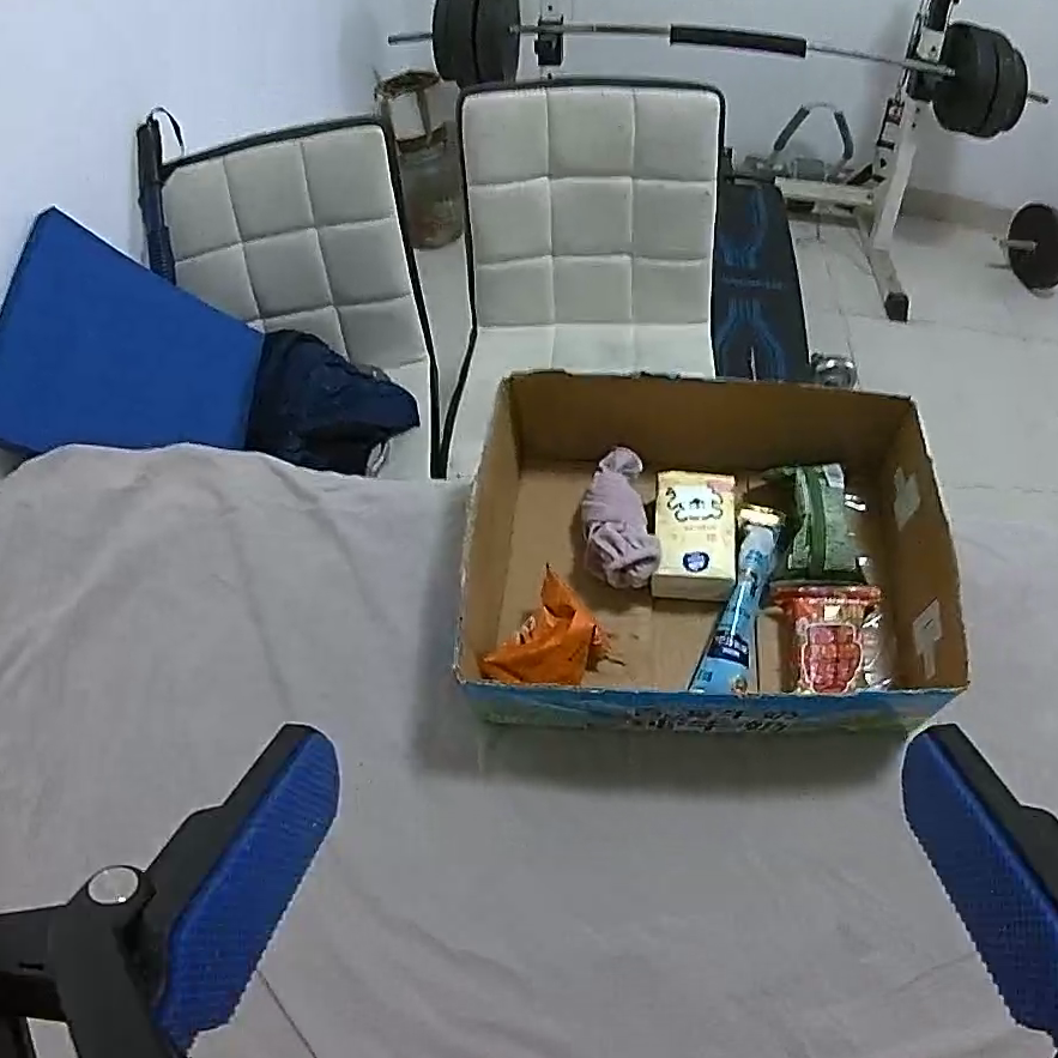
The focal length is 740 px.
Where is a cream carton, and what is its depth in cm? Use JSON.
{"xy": [696, 533], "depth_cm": 56.2}
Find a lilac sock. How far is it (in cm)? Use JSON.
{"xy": [618, 521], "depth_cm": 56.1}
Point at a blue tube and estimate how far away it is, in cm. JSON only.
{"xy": [732, 629], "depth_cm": 53.9}
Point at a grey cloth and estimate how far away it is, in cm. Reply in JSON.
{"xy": [493, 905], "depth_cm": 44.2}
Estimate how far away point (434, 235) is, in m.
1.99
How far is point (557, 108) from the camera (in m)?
0.94
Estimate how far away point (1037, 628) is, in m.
0.56
